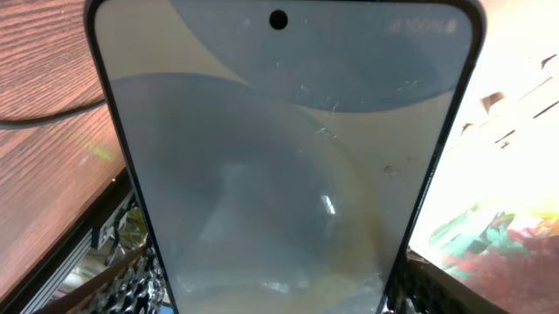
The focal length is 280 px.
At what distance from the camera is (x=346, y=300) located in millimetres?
90

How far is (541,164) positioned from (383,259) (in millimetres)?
1180

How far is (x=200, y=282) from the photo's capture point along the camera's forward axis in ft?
0.287

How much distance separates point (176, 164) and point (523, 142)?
1.140 meters

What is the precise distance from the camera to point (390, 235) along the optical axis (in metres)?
0.076

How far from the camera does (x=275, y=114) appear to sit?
0.060 metres

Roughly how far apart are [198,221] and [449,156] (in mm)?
1085

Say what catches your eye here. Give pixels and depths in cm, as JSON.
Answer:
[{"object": "phone", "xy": [279, 157], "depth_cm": 6.6}]

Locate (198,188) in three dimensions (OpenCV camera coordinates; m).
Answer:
(-0.020, 0.008, 0.071)

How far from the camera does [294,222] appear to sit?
2.94 inches

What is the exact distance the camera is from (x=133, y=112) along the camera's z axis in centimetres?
6.1

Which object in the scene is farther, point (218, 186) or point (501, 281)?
point (501, 281)

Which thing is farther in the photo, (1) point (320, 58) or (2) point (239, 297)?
(2) point (239, 297)

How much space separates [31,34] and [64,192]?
0.175 metres

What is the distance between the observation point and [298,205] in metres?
0.072

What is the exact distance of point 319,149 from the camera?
6.4cm

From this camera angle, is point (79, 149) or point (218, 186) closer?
point (218, 186)

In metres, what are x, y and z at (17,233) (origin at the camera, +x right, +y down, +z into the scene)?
(-0.213, 0.062, 0.228)
